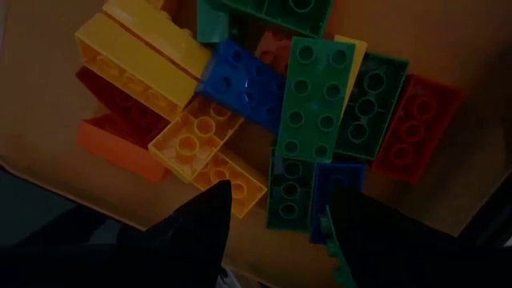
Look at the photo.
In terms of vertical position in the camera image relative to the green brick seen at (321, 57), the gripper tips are further down.
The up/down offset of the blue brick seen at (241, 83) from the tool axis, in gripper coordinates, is 3.7 centimeters up.
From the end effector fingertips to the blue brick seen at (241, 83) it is 6.8 centimeters.
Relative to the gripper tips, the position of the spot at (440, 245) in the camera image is lower.
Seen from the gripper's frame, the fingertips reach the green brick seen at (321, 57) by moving 2.1 centimeters right, 5.1 centimeters up and 4.1 centimeters forward.
